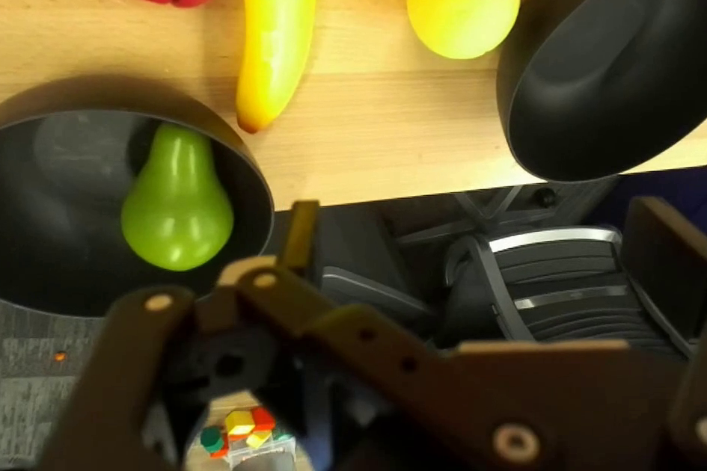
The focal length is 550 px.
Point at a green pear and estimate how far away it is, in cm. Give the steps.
Location: (176, 202)
Edge pixels: (135, 180), (233, 225)
Size in the image = √((233 - 135)² + (225 - 180)²) = 108 px
Physical size ≈ 6.1 cm
Distance = focal length · physical size / size in the image = 550 · 6.1 / 108 = 31.1 cm
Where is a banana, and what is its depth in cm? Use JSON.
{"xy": [278, 22], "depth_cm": 26.1}
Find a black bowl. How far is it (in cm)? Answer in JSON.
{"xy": [8, 238], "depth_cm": 31.4}
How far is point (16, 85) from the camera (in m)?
0.29
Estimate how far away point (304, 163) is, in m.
0.37
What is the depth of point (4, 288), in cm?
30.2
